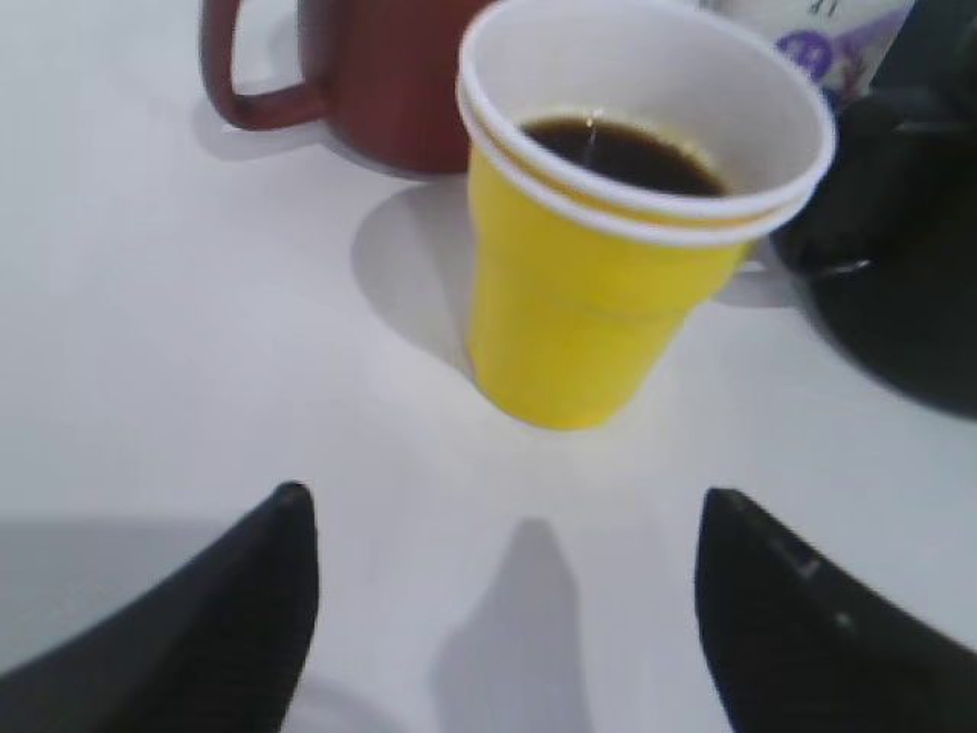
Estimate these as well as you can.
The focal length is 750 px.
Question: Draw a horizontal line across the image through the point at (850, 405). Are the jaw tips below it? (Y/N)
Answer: Y.

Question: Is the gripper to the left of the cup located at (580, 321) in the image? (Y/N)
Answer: Y.

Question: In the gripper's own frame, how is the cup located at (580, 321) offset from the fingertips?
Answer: Right: 1.6 cm, then up: 2.5 cm, then forward: 4.6 cm.

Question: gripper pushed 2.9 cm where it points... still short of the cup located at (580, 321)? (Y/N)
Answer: Y.

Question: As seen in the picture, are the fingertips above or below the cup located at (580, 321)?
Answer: Below.

